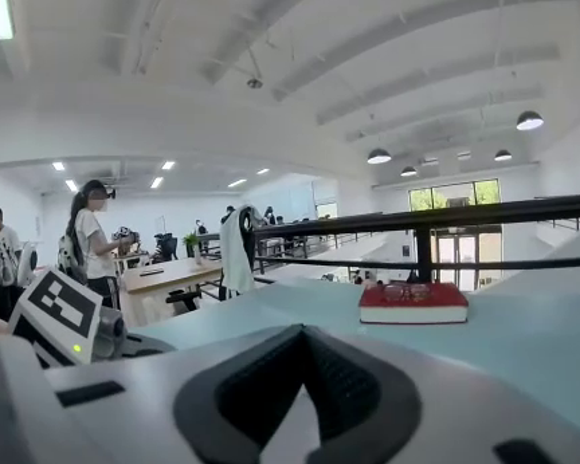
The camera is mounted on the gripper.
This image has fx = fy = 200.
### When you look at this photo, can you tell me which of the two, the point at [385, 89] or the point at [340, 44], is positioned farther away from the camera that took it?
The point at [385, 89].

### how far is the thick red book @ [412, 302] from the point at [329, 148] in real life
Approx. 543 centimeters.

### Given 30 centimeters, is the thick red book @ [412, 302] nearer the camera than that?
Nope.

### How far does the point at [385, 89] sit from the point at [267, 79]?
Approx. 253 centimeters.

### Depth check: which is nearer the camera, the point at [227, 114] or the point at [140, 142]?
The point at [140, 142].

